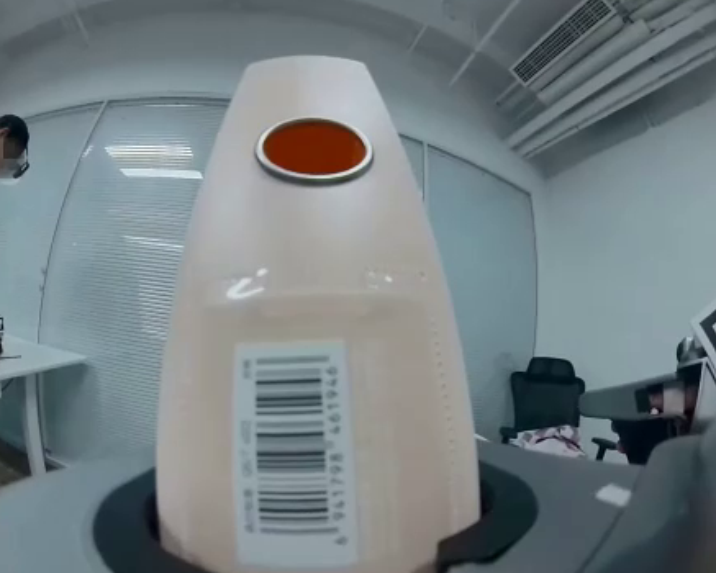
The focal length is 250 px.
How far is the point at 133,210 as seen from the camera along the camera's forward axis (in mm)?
991

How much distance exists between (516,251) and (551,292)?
539 mm

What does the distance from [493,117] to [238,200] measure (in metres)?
2.853

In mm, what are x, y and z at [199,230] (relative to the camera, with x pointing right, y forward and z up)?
(-70, 96, 27)

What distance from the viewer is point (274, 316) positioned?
8.6cm

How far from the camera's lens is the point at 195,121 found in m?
1.179

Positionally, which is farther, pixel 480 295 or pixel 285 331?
pixel 480 295

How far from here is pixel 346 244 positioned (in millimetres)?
102

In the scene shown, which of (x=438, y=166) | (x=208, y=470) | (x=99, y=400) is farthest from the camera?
(x=438, y=166)

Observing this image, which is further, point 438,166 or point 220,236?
point 438,166

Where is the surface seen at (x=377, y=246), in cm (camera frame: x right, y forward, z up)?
(0.8, 10.4, 1.7)

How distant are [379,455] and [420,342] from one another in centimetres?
4.3

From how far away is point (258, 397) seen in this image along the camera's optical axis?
0.073 metres

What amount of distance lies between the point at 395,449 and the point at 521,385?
1865mm

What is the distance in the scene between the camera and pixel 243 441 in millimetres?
66

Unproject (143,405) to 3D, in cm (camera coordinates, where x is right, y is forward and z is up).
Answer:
(-106.7, 87.2, -58.4)

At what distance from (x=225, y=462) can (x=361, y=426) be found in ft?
0.157

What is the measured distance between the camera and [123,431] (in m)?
0.805

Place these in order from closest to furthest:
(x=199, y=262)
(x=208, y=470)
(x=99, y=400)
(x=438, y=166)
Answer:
(x=208, y=470)
(x=199, y=262)
(x=99, y=400)
(x=438, y=166)

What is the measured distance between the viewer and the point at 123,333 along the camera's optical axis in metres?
0.895

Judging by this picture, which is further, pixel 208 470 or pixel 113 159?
pixel 113 159

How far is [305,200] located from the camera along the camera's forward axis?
10.8cm
